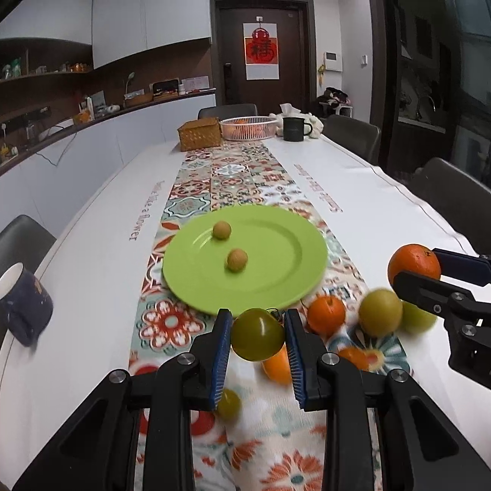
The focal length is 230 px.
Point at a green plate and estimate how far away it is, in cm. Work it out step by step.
Location: (284, 246)
Edge pixels: (162, 272), (326, 245)
Apparent size = √((326 − 162)² + (272 − 245)²) = 166 px
Real size ≈ 21.7 cm
Depth = focal length × real size ÷ apparent size = 230 × 21.7 ÷ 166 = 30.1 cm
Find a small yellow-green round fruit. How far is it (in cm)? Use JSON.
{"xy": [380, 309], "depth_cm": 19.6}
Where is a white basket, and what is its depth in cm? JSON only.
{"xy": [246, 128], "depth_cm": 83.4}
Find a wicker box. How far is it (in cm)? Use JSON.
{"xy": [200, 133], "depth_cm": 78.2}
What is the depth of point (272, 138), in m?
0.88
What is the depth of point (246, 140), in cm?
86.6
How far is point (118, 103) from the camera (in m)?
1.55
